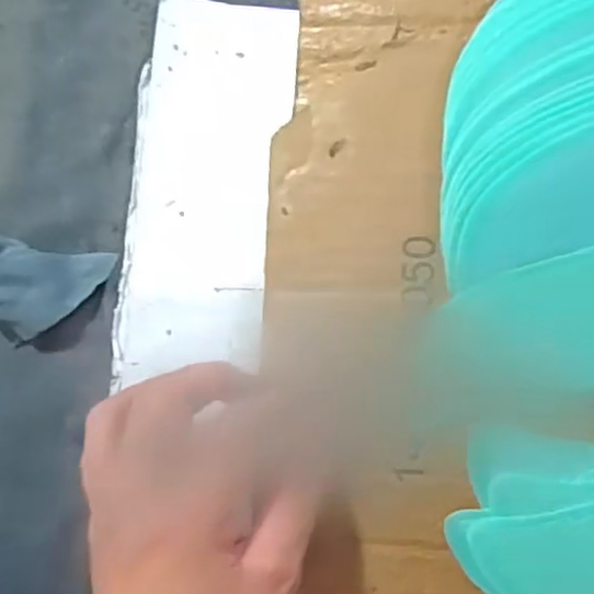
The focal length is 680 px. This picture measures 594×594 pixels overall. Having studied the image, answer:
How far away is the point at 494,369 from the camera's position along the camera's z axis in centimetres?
28.8

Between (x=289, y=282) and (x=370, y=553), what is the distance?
0.126 metres

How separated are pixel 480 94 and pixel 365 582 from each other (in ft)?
0.707

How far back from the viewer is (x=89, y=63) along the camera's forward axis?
0.367m

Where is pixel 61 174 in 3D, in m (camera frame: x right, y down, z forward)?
(-0.114, -0.057, 0.359)

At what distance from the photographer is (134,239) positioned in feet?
1.144

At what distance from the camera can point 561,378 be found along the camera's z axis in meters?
0.280

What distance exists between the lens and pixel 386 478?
0.291m

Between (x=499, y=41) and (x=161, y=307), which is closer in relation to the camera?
(x=499, y=41)

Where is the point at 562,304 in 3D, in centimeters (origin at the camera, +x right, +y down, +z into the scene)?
(11.5, 0.4, 28.4)

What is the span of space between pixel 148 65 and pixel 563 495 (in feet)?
0.928

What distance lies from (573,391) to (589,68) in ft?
0.435

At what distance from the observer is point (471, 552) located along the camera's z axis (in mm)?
273

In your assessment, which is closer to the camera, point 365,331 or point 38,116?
point 365,331

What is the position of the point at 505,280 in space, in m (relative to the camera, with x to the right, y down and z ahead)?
(0.091, -0.006, 0.289)

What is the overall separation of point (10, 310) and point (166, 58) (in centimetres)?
14.4

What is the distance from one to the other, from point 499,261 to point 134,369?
0.180m

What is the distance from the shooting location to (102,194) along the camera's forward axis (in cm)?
35.4

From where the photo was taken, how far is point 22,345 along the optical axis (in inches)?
13.89

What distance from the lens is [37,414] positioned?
1.118ft
